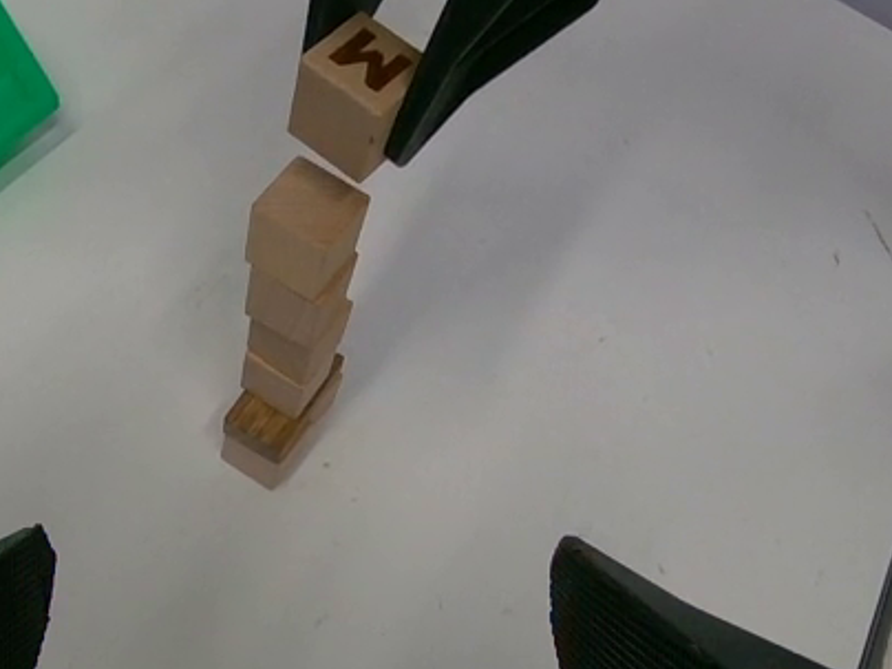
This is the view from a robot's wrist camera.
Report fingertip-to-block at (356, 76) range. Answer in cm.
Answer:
It's 15.6 centimetres.
